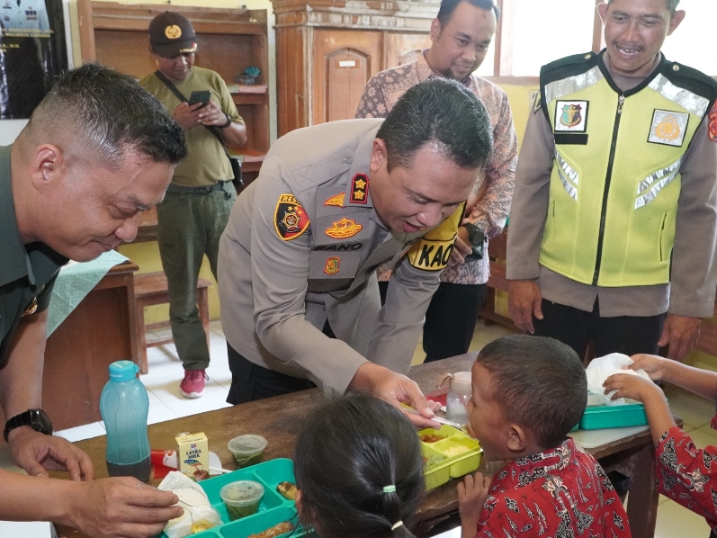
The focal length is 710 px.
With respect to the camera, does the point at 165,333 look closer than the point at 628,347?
No

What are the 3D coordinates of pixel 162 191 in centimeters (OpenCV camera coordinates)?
(-33, -13, 119)

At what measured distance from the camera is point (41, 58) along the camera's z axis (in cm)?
407

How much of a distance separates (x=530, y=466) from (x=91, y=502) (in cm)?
80

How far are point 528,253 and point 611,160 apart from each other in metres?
0.40

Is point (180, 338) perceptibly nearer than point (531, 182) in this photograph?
No

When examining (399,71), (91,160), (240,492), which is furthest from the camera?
(399,71)

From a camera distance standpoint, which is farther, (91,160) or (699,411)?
(699,411)

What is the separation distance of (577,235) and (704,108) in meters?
0.51

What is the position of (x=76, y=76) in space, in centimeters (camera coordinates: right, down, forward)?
(-46, -31, 116)

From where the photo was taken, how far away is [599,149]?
7.03 ft

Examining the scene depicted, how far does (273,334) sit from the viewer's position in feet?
5.31

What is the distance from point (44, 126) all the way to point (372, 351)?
111cm

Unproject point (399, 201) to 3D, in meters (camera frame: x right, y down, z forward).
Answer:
(0.09, -0.14, 1.47)

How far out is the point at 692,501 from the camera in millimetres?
1614

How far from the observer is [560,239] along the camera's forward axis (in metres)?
2.25

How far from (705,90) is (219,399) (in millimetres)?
2702

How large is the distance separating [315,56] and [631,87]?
2.55 m

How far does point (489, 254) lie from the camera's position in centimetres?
455

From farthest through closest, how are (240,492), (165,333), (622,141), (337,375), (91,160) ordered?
(165,333) > (622,141) > (337,375) > (240,492) > (91,160)

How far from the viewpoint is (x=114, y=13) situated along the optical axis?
13.2 ft

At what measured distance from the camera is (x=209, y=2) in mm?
4448

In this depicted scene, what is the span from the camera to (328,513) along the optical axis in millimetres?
1096
